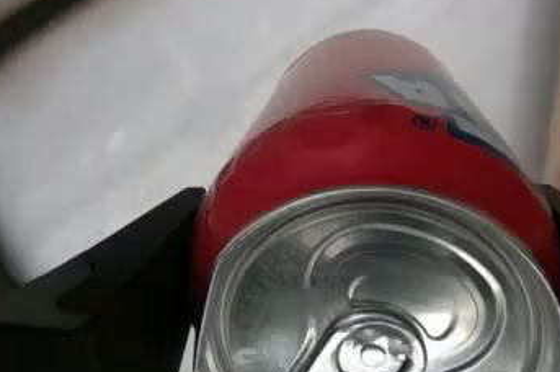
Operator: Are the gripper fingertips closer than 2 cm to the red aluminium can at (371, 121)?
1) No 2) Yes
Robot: 1
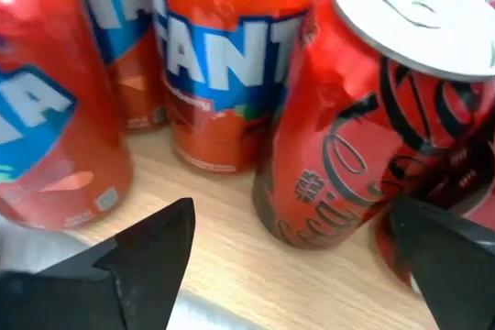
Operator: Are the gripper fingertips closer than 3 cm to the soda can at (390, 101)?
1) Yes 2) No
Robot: 2
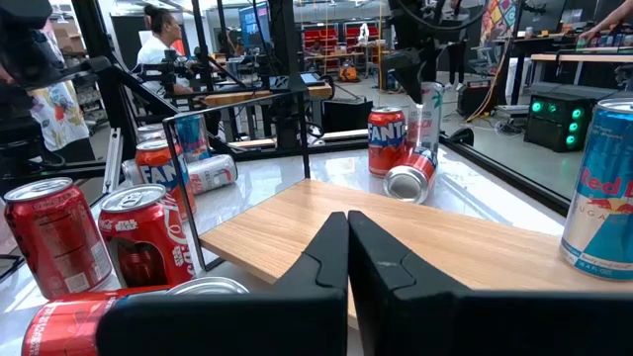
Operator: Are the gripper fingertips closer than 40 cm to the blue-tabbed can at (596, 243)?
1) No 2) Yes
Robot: 2
